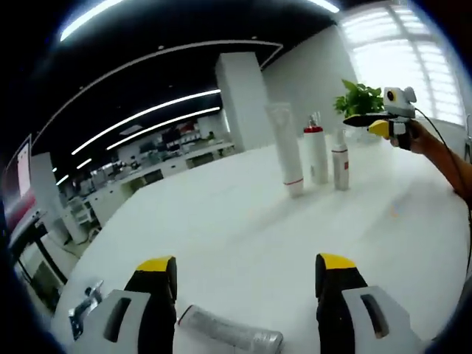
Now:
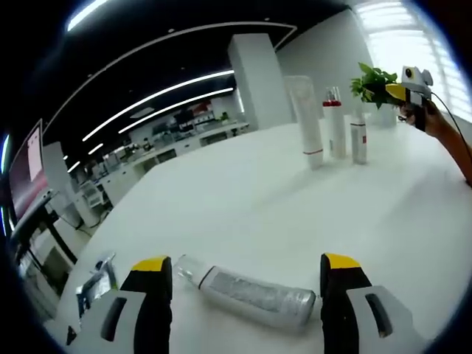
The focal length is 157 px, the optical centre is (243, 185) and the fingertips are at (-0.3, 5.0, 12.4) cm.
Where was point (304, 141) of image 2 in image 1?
[284, 171]
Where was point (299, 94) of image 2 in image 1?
[279, 123]
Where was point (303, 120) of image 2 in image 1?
[283, 150]
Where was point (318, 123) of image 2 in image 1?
[298, 152]
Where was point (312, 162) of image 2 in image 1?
[292, 190]
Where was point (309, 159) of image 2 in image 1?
[289, 188]
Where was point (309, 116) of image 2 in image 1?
[289, 145]
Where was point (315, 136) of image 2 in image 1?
[295, 165]
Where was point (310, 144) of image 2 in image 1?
[289, 174]
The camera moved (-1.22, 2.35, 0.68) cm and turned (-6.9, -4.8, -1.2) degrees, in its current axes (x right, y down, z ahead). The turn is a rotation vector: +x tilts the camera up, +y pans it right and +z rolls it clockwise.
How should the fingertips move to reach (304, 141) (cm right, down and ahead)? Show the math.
Match in image 1: (284, 171)
Lens distortion: too large to triangulate
Estimated depth: about 27.8 cm
Right of the camera: about 11.8 cm
Down from the camera: about -8.4 cm
Offset = (right, down, depth) - fingertips = (11.8, -8.4, 27.8) - (-0.3, 5.0, 12.4) = (12.1, -13.4, 15.4) cm
Would closing now pinch that exact spot? no
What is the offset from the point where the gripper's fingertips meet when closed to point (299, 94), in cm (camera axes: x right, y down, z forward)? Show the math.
Match in image 1: (279, 123)
Lens distortion: too large to triangulate
Estimated depth: about 23.6 cm
Right of the camera: about 10.2 cm
Down from the camera: about -16.4 cm
Offset = (right, down, depth) - fingertips = (10.2, -16.4, 23.6) - (-0.3, 5.0, 12.4) = (10.5, -21.4, 11.2) cm
Would closing now pinch that exact spot? no
